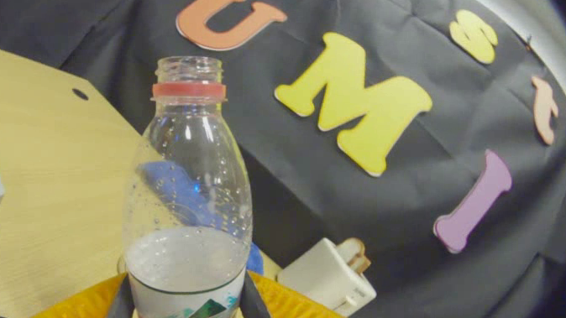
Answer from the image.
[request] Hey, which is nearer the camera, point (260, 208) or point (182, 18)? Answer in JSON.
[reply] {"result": "point (260, 208)"}
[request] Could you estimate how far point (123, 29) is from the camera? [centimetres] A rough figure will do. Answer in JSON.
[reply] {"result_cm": 77}
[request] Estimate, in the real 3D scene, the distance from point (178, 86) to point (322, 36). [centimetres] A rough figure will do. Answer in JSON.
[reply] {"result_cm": 76}
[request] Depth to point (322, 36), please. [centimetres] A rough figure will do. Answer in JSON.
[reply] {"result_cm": 73}
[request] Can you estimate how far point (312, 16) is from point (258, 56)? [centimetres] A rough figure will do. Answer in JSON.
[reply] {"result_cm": 26}
